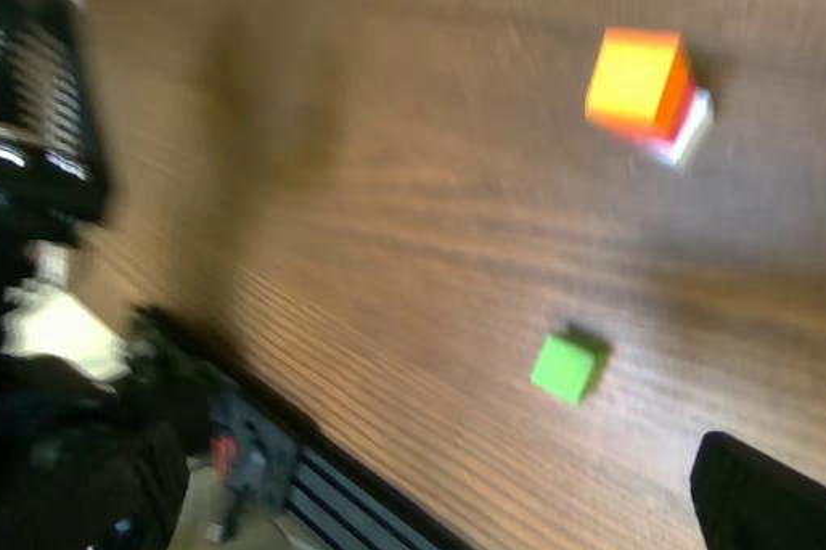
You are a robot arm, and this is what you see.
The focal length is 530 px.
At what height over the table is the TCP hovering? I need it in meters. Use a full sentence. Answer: The fingertips are 0.180 metres off the table.
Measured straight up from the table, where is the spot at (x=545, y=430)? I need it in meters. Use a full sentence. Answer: Measured up from the table, the spot at (x=545, y=430) is at 0.000 metres.
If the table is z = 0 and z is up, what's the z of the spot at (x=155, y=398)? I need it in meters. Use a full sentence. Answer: Measured up from the table, the spot at (x=155, y=398) is at 0.069 metres.
